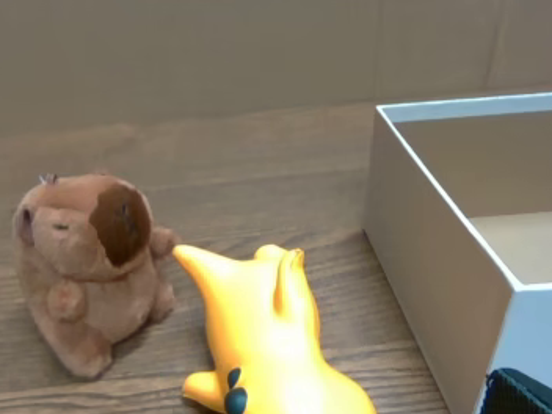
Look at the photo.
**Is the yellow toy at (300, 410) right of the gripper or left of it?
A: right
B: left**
A: right

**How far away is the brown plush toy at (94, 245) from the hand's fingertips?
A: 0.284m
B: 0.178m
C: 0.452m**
B: 0.178m

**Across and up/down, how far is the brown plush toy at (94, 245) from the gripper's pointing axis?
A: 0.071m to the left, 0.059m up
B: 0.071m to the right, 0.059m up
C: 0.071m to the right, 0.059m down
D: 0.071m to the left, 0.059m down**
D: 0.071m to the left, 0.059m down

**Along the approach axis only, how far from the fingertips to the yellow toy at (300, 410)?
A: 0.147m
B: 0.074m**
B: 0.074m

